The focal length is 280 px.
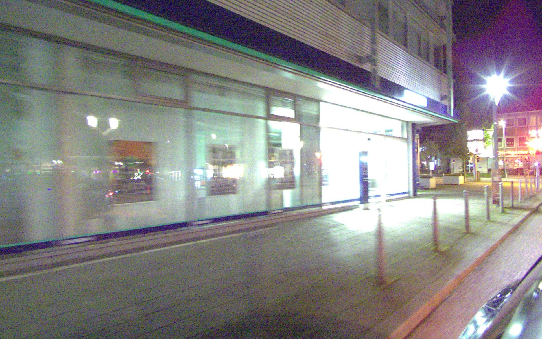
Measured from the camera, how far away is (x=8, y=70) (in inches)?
173

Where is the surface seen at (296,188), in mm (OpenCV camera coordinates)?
(979, 715, 9325)

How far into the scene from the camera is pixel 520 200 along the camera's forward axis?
11.1 meters

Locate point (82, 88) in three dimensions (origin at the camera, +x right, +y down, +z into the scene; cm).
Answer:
(-336, -136, 509)

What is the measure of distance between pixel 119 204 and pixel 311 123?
215 inches

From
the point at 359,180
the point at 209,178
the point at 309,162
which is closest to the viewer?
the point at 209,178

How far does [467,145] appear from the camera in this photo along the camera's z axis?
26.8m

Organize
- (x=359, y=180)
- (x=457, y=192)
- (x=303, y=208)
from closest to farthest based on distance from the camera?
(x=303, y=208) → (x=359, y=180) → (x=457, y=192)

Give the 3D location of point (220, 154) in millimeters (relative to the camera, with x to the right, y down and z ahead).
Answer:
(-1147, -288, 6858)

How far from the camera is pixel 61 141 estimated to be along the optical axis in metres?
4.34

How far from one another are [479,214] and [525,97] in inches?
2283

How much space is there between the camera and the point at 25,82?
4094mm

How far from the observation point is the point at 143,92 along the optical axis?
5820mm

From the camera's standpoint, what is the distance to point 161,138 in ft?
19.9

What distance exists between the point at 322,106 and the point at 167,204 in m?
5.36

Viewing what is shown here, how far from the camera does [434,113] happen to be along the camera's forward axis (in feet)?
36.9

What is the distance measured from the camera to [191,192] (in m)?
5.75

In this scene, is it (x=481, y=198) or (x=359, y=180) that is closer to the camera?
(x=359, y=180)

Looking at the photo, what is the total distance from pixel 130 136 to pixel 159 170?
0.88 metres

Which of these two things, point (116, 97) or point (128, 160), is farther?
point (128, 160)

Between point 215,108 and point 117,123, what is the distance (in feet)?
7.56

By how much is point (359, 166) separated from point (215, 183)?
5.28 m

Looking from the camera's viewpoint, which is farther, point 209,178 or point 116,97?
point 209,178
